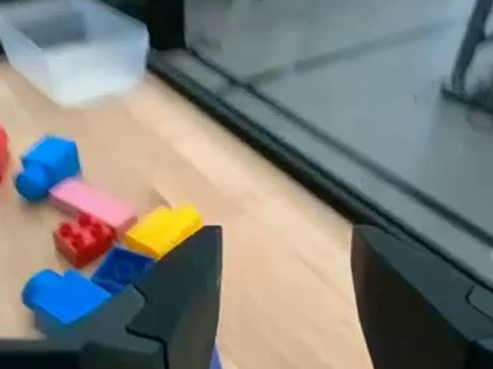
Question: Where does the small blue cube at (124,266) sit laterally compared with the fingertips?
Answer: 0.091 metres to the left.

Question: image from the wrist: is it up or down to get on the small blue cube at (124,266)
Answer: Down.

Question: Where is the yellow block at (162,230) left-right relative to the gripper fingers, and how far?
Answer: 0.068 metres to the left.

Question: how far forward must the claw go to be level with the small blue cube at (124,266)
Answer: About 0.181 metres.

Question: How far in front of the tool tip does the yellow block at (162,230) sit along the tool axis, ignoring sideways offset?
Answer: About 0.204 metres.

